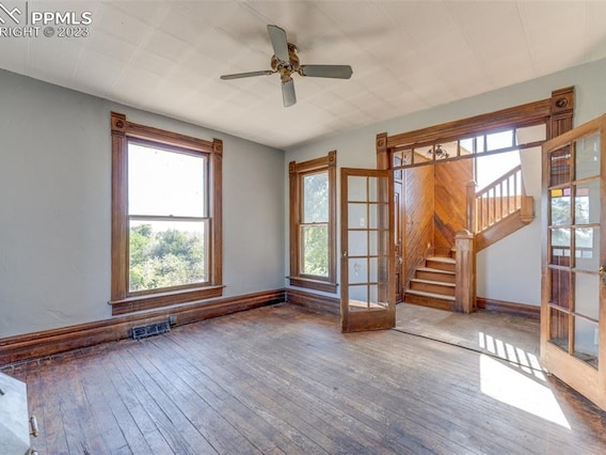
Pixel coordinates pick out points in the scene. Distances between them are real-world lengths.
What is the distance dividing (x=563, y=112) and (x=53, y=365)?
530cm

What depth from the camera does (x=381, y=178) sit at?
4.02 meters

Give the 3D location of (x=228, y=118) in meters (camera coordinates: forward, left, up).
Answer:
(3.88, 0.99, 1.45)

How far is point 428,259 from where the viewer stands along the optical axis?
20.0ft

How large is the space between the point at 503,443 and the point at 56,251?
13.4 feet

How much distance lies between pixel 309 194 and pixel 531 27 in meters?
3.46

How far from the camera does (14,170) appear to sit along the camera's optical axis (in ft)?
9.11

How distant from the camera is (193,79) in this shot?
2.91m

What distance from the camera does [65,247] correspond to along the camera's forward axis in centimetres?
305

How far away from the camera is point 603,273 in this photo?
2099mm

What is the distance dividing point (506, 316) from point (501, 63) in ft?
11.7

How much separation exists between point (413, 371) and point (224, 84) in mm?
3326

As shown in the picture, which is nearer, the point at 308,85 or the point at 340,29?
the point at 340,29

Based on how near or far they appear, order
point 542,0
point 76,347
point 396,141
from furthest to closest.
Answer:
1. point 396,141
2. point 76,347
3. point 542,0

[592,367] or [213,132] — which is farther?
[213,132]

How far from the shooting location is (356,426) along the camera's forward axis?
74.9 inches

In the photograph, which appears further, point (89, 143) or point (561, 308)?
point (89, 143)

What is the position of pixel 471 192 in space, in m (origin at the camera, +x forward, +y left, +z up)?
(5.29, -3.01, 0.62)

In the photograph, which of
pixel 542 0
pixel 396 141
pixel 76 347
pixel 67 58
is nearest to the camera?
pixel 542 0

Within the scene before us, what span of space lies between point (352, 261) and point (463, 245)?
2159 mm

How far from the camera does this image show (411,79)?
9.68 feet

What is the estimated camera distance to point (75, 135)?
3126mm

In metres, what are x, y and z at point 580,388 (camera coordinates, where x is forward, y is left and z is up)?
(2.27, -2.13, -1.23)
